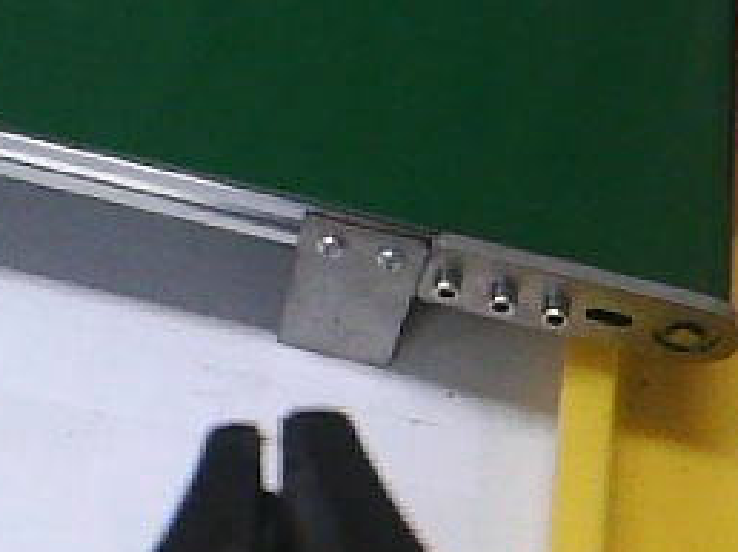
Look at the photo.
[INFO] sensor-to-surface at (690, 130) distance: 39 cm
[INFO] the surface at (61, 333) camera distance: 41 cm
[INFO] the surface at (321, 441) depth (from camera): 11 cm
[INFO] spatial distance the surface at (690, 130) to the surface at (404, 38): 8 cm
[INFO] the surface at (38, 333) depth value: 41 cm
